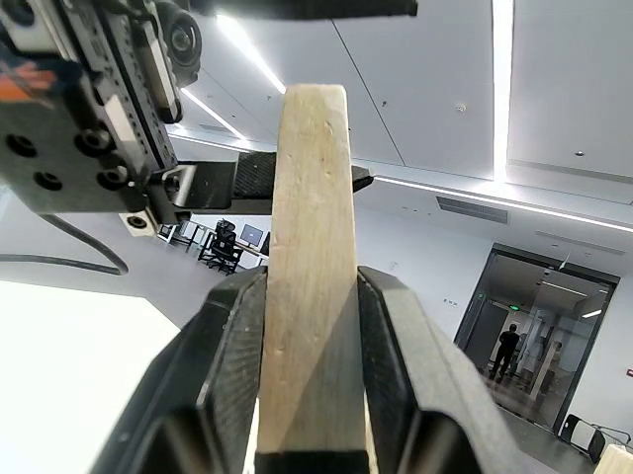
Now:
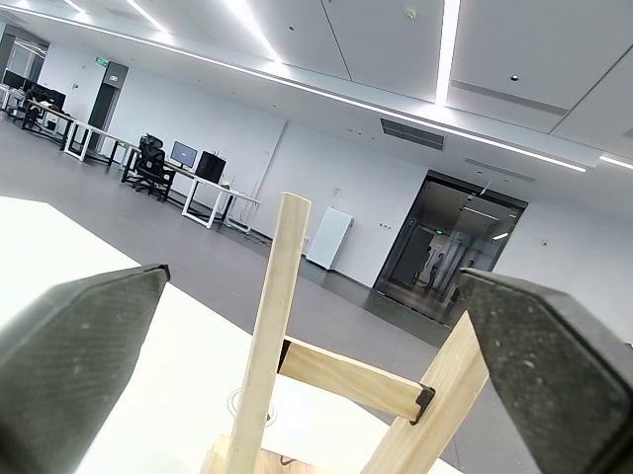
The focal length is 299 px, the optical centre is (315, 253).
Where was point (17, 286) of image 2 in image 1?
[116, 396]
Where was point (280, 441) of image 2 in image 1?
out of view
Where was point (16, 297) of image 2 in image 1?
[115, 409]
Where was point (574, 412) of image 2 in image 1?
on the gripper
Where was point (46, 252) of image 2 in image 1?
[141, 353]
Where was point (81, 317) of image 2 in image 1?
on the gripper
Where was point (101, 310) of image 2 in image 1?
on the gripper
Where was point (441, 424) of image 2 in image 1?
out of view
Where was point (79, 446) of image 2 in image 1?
on the gripper
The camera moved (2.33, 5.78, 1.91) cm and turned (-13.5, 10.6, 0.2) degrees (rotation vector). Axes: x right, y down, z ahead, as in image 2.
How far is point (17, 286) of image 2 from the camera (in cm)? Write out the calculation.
Same point in image 1: (116, 396)
Lens distortion: small
Corrected for the turn = (116, 396) rotated by (13.5, -10.6, -0.2) degrees = (48, 332)
Parallax in y = 332 - 286 = 46 px
Pixels from centre = 332 - 253 = 79 px
Depth = (focal length * move down - pixels from centre * move ahead) / parallax = (299 * 5.78 - 79 * 1.91) / 46 = (1728.22 - 150.89) / 46 = 1577.33 / 46 = 34.3 cm
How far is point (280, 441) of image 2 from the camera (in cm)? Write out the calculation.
Same point in image 1: out of view, so can't triangulate
Estimated depth ≈ 30.0 cm
